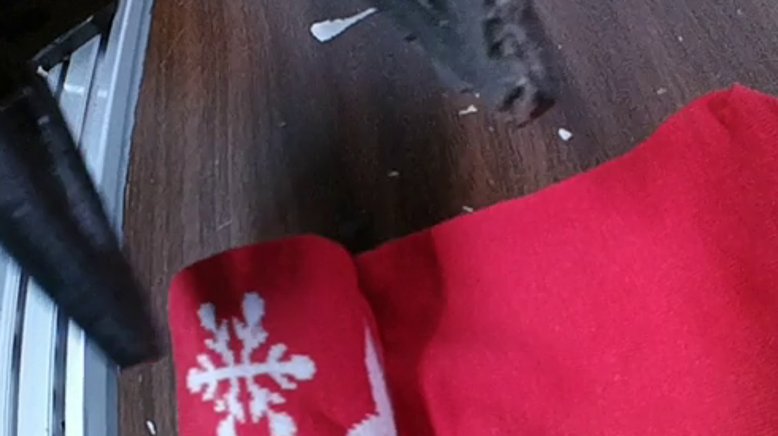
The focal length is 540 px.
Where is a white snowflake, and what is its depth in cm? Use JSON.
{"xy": [221, 379], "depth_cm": 8.4}
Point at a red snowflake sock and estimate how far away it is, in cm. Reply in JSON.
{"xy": [591, 348], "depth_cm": 8.3}
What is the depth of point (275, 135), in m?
0.15
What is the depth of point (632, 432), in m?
0.07
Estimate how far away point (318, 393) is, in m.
0.08
